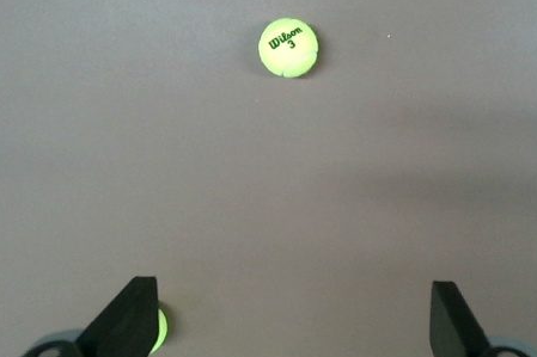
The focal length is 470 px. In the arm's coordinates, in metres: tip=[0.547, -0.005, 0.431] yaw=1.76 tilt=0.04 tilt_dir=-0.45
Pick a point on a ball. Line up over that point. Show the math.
Ball: at (287, 49)
Where the gripper would land: (325, 138)
Offset right in the image ≈ -0.037 m
Offset up in the image ≈ 0.110 m
Image right, in the arm's axes = (cos(yaw), sin(yaw)) = (cos(1.76), sin(1.76)) = (-0.188, 0.982)
Image up, in the arm's axes = (-sin(yaw), cos(yaw)) = (-0.982, -0.188)
Move = offset right * image right + offset up * image up = -0.037 * (-0.188, 0.982) + 0.110 * (-0.982, -0.188) = (-0.101, -0.057) m
New position = tip + move = (0.547, -0.005) + (-0.101, -0.057) = (0.446, -0.062) m
Distance to move = sqrt((-0.101)^2 + (-0.057)^2) = 0.116 m
Lined up already (within 0.02 m)? 0.116 >= 0.02, so no
